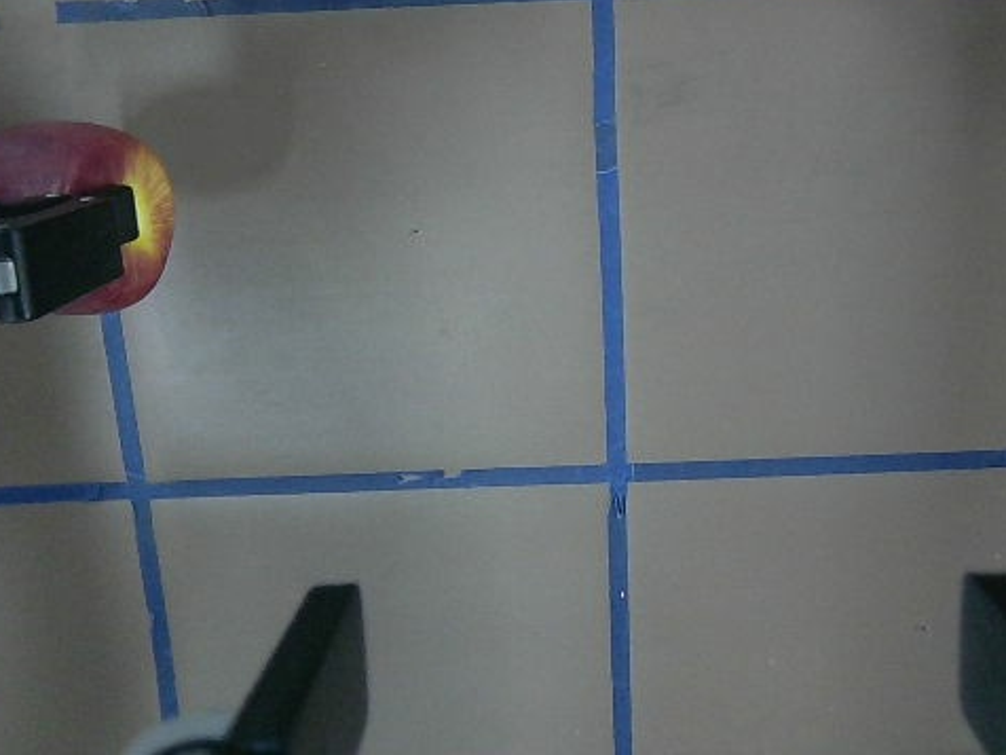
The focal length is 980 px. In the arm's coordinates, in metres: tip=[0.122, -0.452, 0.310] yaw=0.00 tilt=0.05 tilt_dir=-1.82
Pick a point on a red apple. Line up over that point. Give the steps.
Red apple: at (51, 157)
Spot straight below the gripper: (618, 261)
Error right in the picture ≈ -0.211 m
Error up in the picture ≈ 0.062 m
Picture right, in the arm's axes = (cos(yaw), sin(yaw)) = (cos(0.00), sin(0.00)) = (1.000, 0.000)
Picture up, in the arm's axes = (-sin(yaw), cos(yaw)) = (0.000, 1.000)
Move = error right × picture right + error up × picture up = -0.211 × (1.000, 0.000) + 0.062 × (0.000, 1.000) = (-0.211, 0.062) m
Target = tip + move = (0.122, -0.452) + (-0.211, 0.062) = (-0.089, -0.390) m
Distance to move = √((-0.211)² + 0.062²) = 0.220 m
Already lined up (within 0.02 m)? 0.220 ≥ 0.02, so no
